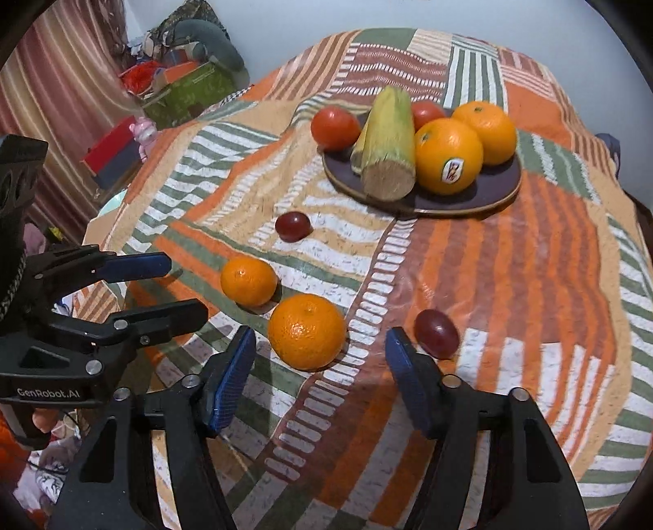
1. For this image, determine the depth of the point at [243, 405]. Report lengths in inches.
Approximately 4.2 in
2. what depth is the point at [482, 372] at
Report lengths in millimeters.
Approximately 97 mm
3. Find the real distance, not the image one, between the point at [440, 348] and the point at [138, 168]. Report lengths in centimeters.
Approximately 109.3 cm
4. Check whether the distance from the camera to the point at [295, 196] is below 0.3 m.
Yes
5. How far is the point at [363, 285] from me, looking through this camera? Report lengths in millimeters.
Approximately 145 mm
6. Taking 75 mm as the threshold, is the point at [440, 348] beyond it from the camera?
Yes
